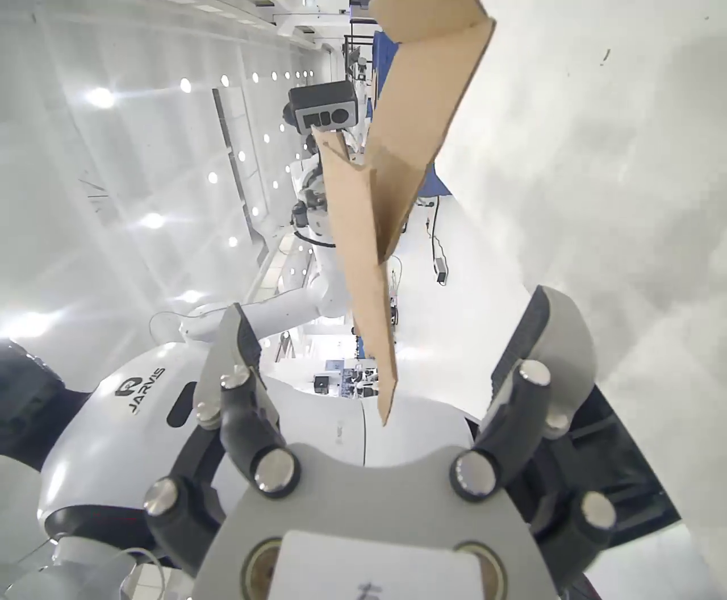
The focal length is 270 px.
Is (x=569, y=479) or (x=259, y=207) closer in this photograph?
(x=569, y=479)

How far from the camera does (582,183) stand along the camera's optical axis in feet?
0.734

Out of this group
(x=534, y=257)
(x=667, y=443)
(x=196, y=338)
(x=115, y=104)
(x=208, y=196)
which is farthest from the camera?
(x=208, y=196)

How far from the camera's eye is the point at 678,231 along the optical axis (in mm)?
151

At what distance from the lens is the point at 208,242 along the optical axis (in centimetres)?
469.8

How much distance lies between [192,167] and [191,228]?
995mm

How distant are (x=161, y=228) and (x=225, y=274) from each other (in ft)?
4.873

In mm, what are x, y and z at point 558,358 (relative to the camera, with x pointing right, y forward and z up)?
(53, 78, -22)

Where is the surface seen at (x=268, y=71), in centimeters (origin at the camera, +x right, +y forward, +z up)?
(-238.9, 584.8, 475.0)

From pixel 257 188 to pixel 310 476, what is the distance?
6812 millimetres

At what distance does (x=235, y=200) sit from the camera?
17.525ft

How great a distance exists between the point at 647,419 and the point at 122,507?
49.5 cm

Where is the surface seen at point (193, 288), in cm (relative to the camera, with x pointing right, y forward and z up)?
(-304.3, 440.0, -8.1)

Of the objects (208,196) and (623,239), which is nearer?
(623,239)

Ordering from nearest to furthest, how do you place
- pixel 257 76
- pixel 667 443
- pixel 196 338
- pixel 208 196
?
pixel 667 443, pixel 196 338, pixel 208 196, pixel 257 76

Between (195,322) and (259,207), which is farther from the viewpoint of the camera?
(259,207)

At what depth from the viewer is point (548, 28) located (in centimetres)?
25.6

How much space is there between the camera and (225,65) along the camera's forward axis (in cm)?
480.3

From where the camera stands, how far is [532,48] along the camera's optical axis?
28.3 centimetres

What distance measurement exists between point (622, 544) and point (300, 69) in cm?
864.7

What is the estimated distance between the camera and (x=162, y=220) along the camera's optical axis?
12.519 feet

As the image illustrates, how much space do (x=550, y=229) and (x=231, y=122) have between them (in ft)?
20.775

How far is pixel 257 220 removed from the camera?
6.076m
